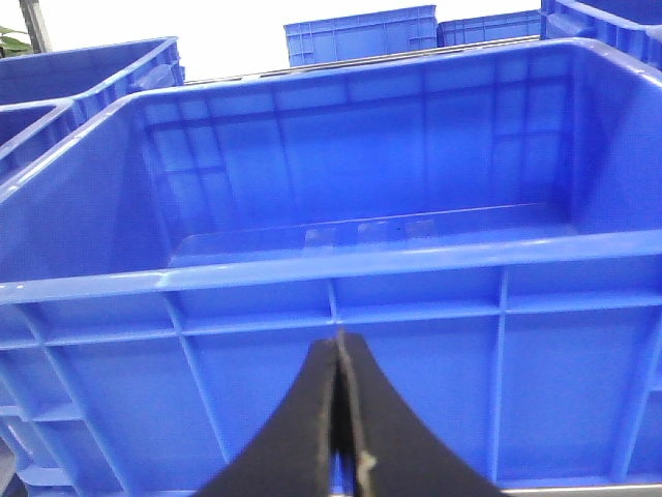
Along the tool axis, the box at <341, 281> sits beyond the tool tip by 8.2 centimetres.
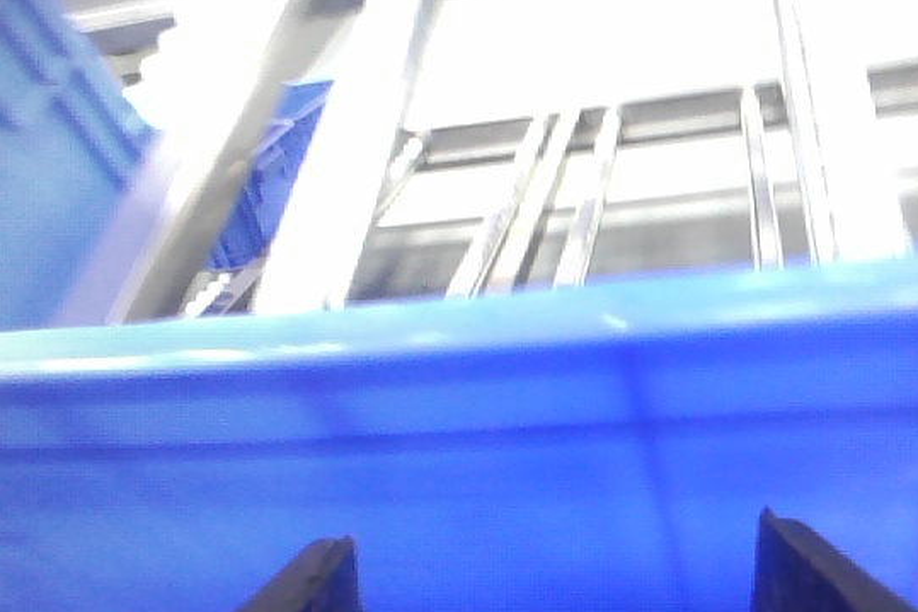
Along the tool axis, the blue box at <680, 416> sits beyond the tool tip by 6.5 centimetres.
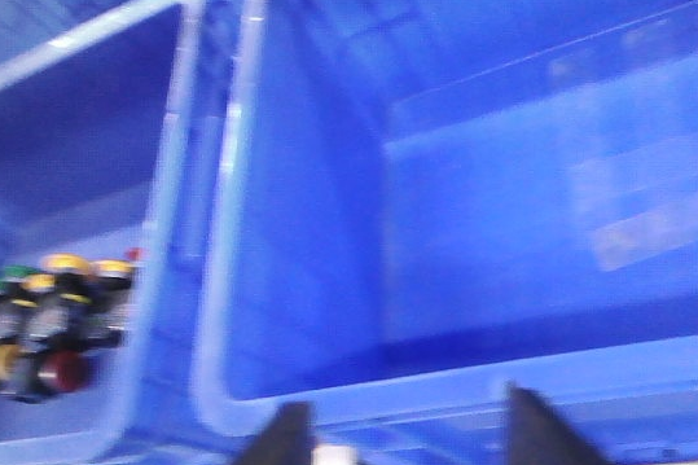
Along the tool axis, the large empty blue box at <529, 193> sits beyond the tool tip by 32.6 centimetres.
